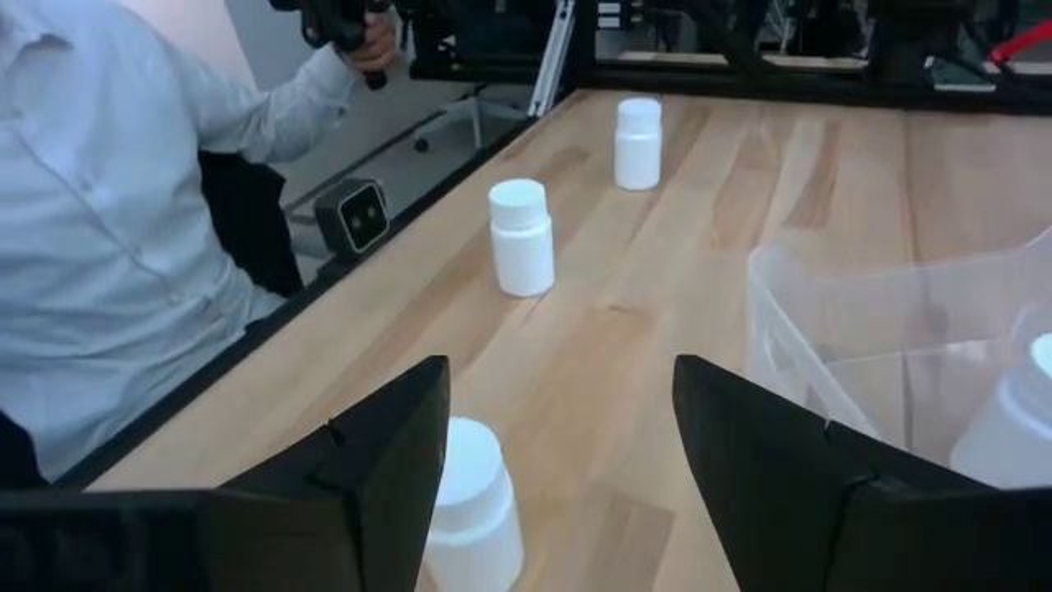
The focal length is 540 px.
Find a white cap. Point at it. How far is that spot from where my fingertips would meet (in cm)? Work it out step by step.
Where the fingertips would meet: at (575, 386), depth ≈ 10.9 cm
White cap: at (636, 109), depth ≈ 44.8 cm
Forward = object depth - fingertip depth = 44.8 - 10.9 = 33.9 cm
Right of the fingertips ≈ 8.4 cm
Down from the fingertips ≈ -17.3 cm
Distance = √(forward² + right² + down²) = √(33.9² + 8.4² + (-17.3)²) = 39.0 cm
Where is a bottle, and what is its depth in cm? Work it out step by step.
Position in the image: (520, 222)
Edges: (518, 179), (525, 296)
Size in pixels = √((525 - 518)² + (296 - 179)²) = 117 px
Actual size ≈ 7.8 cm
Depth = focal length · actual size / size in pixels = 540 · 7.8 / 117 = 36.0 cm
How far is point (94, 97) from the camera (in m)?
0.624
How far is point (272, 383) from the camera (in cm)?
32.8
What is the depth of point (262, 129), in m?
0.858
